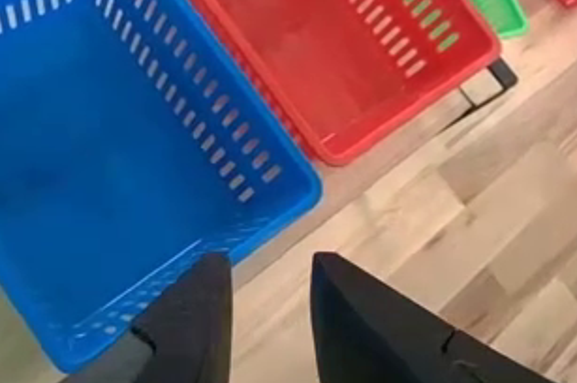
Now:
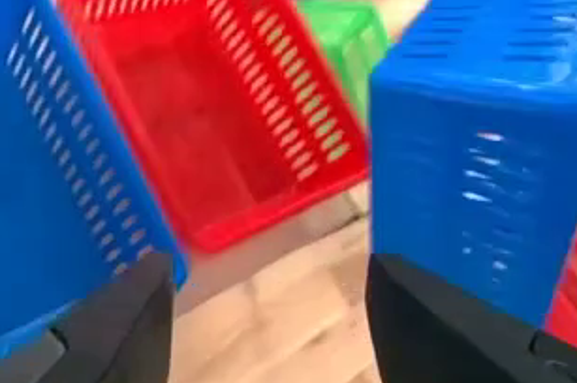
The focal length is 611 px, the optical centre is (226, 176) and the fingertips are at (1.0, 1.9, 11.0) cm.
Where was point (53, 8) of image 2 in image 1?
out of view
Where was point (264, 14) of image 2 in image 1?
out of view
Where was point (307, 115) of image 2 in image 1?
[407, 9]
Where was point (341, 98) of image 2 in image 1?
out of view
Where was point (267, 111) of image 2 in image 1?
[364, 11]
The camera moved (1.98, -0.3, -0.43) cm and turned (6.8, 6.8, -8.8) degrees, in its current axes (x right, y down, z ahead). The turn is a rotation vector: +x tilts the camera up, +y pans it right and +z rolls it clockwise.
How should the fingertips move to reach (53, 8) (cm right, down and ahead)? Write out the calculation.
Match in image 1: out of view, so can't triangulate
Estimated depth ~ 24.7 cm
Right of the camera = (x - centre x) * depth / focal length = (53 - 226) * 24.7 / 611 = -7.0 cm
Down from the camera = (y - centre y) * depth / focal length = (8 - 176) * 24.7 / 611 = -6.8 cm
From the fingertips = (right, down, depth) - fingertips = (-7.0, -6.8, 24.7) - (1.0, 1.9, 11.0) = (-8.0, -8.7, 13.7) cm
Would the fingertips close on that exact spot? no
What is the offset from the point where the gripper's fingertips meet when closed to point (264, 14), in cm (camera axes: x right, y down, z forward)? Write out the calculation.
Match in image 1: out of view, so can't triangulate
Estimated depth ~ 32.0 cm
Right of the camera = (x - centre x) * depth / focal length = (264 - 226) * 32.0 / 611 = 2.0 cm
Down from the camera = (y - centre y) * depth / focal length = (14 - 176) * 32.0 / 611 = -8.5 cm
From the fingertips = (right, down, depth) - fingertips = (2.0, -8.5, 32.0) - (1.0, 1.9, 11.0) = (1.0, -10.4, 21.0) cm
Would the fingertips close on that exact spot? no
